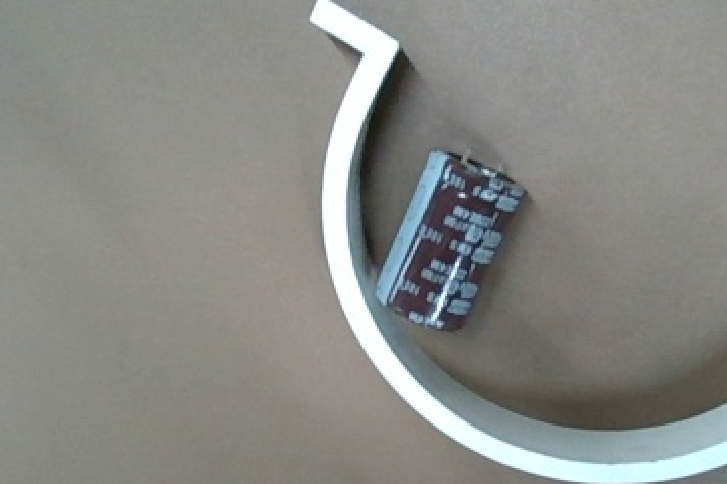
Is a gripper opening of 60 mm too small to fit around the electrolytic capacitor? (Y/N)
N
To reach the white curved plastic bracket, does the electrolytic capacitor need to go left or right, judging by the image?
right
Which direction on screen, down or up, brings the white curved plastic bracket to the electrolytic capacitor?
up
